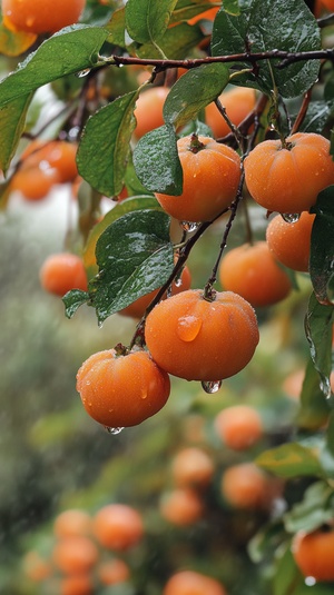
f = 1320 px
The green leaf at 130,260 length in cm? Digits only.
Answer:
7.8
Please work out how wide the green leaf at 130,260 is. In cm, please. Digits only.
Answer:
4.9
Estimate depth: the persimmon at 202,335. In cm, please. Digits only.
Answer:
77.7
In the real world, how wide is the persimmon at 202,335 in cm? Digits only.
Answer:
6.6
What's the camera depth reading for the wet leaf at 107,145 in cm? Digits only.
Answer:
88.7
